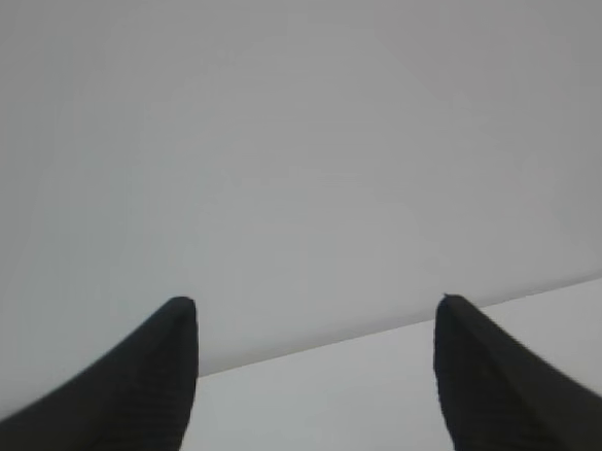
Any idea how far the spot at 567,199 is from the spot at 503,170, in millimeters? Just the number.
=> 130
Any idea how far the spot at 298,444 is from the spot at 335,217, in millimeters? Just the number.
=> 244
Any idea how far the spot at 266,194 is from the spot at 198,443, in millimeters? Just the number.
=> 263
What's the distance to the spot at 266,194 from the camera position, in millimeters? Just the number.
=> 557
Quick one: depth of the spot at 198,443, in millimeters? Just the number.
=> 526
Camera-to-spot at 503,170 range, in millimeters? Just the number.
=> 644
